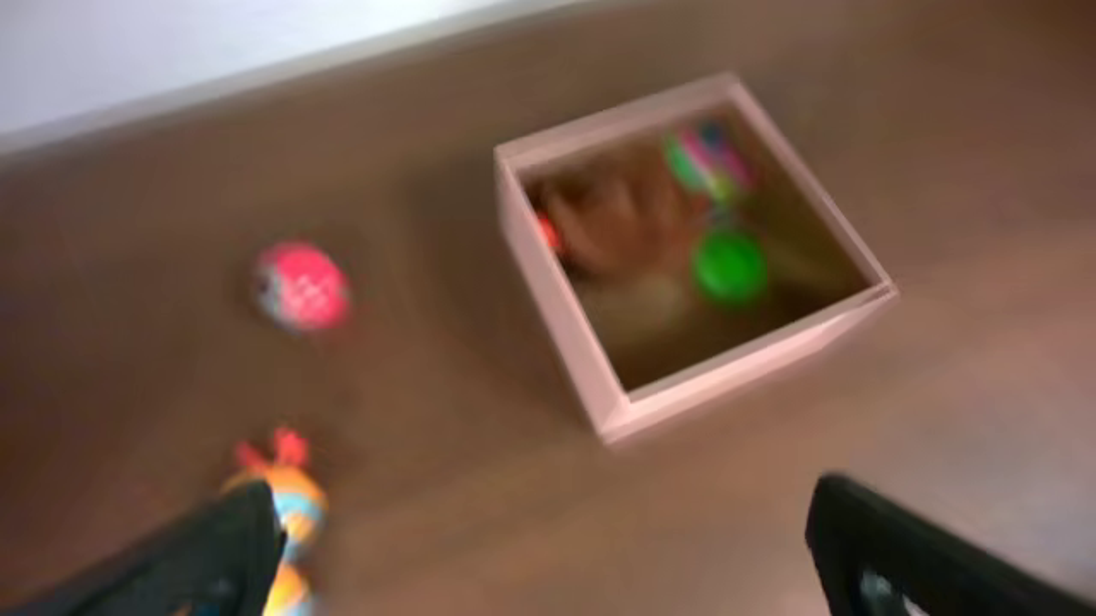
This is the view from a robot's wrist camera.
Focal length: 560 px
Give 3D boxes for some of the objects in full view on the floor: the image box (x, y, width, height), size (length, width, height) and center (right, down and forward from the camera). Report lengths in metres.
pink box: [495, 75, 402, 366], [0.205, 0.202, 0.101], [0.089, -0.036, 0.403] m

